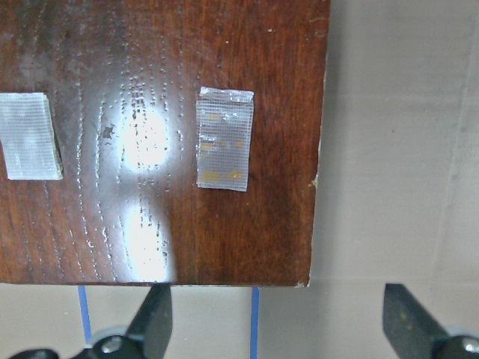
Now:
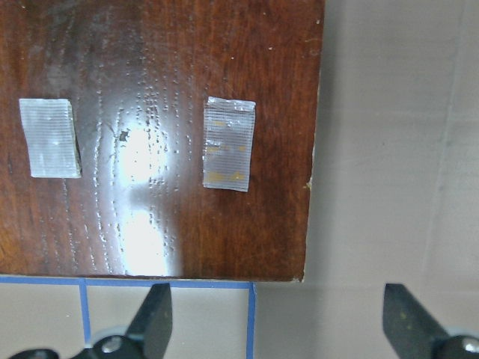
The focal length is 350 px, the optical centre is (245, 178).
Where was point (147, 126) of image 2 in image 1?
[134, 120]
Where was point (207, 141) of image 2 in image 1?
[201, 137]
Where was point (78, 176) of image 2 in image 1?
[60, 177]
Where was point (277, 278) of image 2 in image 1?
[280, 283]
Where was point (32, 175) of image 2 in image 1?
[9, 177]
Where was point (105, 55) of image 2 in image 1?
[84, 42]
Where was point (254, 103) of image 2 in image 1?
[252, 93]
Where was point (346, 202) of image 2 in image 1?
[352, 193]
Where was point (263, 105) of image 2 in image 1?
[262, 95]
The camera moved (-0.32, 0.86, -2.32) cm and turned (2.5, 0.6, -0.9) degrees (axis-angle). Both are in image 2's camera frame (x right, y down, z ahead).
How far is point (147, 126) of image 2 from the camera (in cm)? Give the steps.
Match in image 1: (134, 120)
Lens distortion: small
Corrected for the turn = (134, 120) rotated by (-2.5, -0.6, 0.9) degrees = (131, 134)
Parallax in x = 131 - 147 = -16 px
Pixels from centre = 131 - 245 = -114 px
Depth = (focal length * move right - pixels from centre * move ahead) / parallax = (350 * (-0.32) - (-114) * (-2.32)) / (-16) = (-112 - 264.48) / (-16) = -376.48 / (-16) = 23.5 cm
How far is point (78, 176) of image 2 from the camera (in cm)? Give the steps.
Match in image 1: (60, 177)
Lens distortion: small
Corrected for the turn = (60, 177) rotated by (-2.5, -0.6, 0.9) degrees = (55, 189)
Parallax in x = 55 - 78 = -23 px
Pixels from centre = 55 - 245 = -190 px
Depth = (focal length * move right - pixels from centre * move ahead) / parallax = (350 * (-0.32) - (-190) * (-2.32)) / (-23) = (-112 - 440.8) / (-23) = -552.8 / (-23) = 24.0 cm
